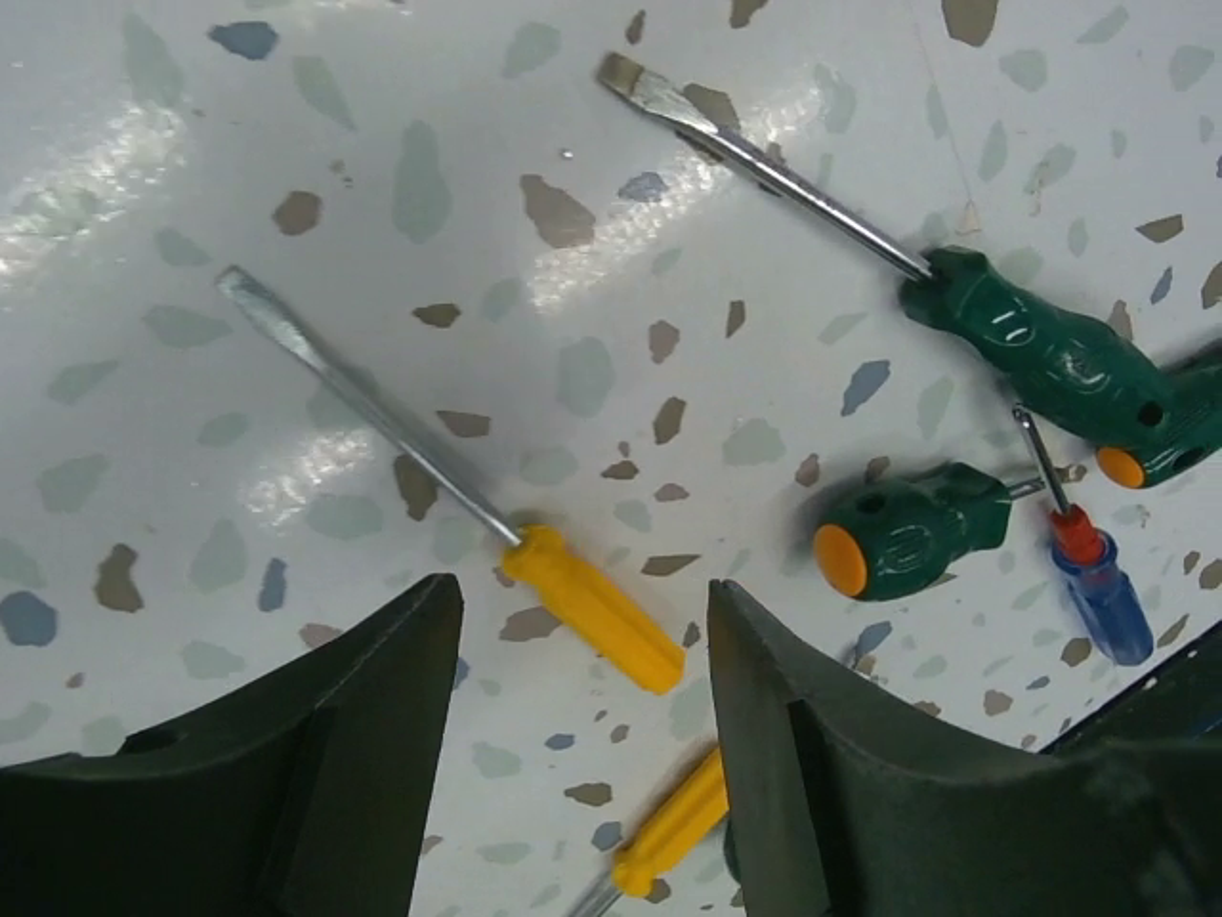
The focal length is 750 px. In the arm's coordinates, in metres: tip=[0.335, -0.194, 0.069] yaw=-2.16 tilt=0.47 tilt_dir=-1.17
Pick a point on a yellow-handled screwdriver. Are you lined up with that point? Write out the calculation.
Yellow-handled screwdriver: at (569, 587)
Going straight down, the gripper lands at: (532, 466)
Error right in the picture ≈ 0.007 m
Error up in the picture ≈ -0.030 m
Picture right, in the arm's axes = (cos(yaw), sin(yaw)) = (cos(-2.16), sin(-2.16)) = (-0.556, -0.831)
Picture up, in the arm's axes = (-sin(yaw), cos(yaw)) = (0.831, -0.556)
Move = error right * picture right + error up * picture up = 0.007 * (-0.556, -0.831) + (-0.030) * (0.831, -0.556) = (-0.029, 0.011) m
Target = tip + move = (0.335, -0.194) + (-0.029, 0.011) = (0.306, -0.183) m
Length of the move = sqrt((-0.029)^2 + 0.011^2) = 0.031 m
Lined up (within 0.02 m)? 0.031 >= 0.02, so no
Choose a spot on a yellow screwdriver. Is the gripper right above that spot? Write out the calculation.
Yellow screwdriver: at (694, 810)
Going straight down, the gripper lands at: (532, 466)
Error right in the picture ≈ 0.051 m
Error up in the picture ≈ -0.138 m
Picture right, in the arm's axes = (cos(yaw), sin(yaw)) = (cos(-2.16), sin(-2.16)) = (-0.556, -0.831)
Picture up, in the arm's axes = (-sin(yaw), cos(yaw)) = (0.831, -0.556)
Move = error right * picture right + error up * picture up = 0.051 * (-0.556, -0.831) + (-0.138) * (0.831, -0.556) = (-0.143, 0.034) m
Target = tip + move = (0.335, -0.194) + (-0.143, 0.034) = (0.192, -0.160) m
Length of the move = sqrt((-0.143)^2 + 0.034^2) = 0.147 m
Lined up (within 0.02 m)? 0.147 >= 0.02, so no
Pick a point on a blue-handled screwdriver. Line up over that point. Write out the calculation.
Blue-handled screwdriver: at (1083, 549)
Going straight down, the gripper lands at: (532, 466)
Error right in the picture ≈ 0.190 m
Error up in the picture ≈ -0.050 m
Picture right, in the arm's axes = (cos(yaw), sin(yaw)) = (cos(-2.16), sin(-2.16)) = (-0.556, -0.831)
Picture up, in the arm's axes = (-sin(yaw), cos(yaw)) = (0.831, -0.556)
Move = error right * picture right + error up * picture up = 0.190 * (-0.556, -0.831) + (-0.050) * (0.831, -0.556) = (-0.147, -0.130) m
Target = tip + move = (0.335, -0.194) + (-0.147, -0.130) = (0.188, -0.324) m
Length of the move = sqrt((-0.147)^2 + (-0.130)^2) = 0.196 m
Lined up before the move (within 0.02 m)? 0.196 >= 0.02, so no
